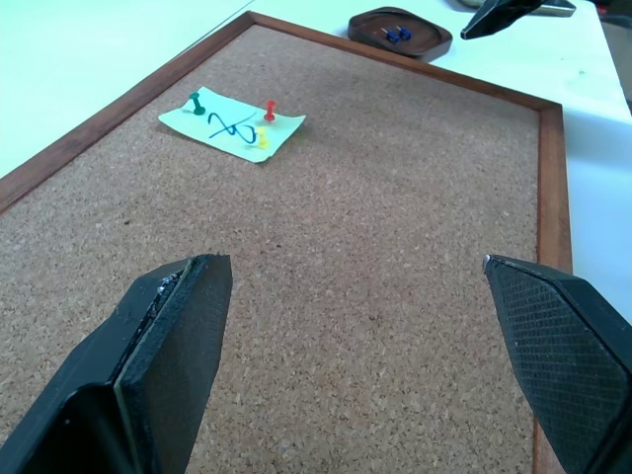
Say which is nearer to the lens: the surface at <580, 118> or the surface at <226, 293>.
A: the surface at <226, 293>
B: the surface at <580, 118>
A
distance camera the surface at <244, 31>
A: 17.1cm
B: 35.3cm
B
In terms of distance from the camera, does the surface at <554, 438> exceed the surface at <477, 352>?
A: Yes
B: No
B
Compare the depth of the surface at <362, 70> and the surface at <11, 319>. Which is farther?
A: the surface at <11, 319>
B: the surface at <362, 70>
B
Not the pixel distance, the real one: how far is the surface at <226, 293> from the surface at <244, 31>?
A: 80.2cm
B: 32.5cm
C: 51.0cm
B
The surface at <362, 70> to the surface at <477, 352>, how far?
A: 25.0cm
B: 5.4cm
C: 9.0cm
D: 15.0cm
A
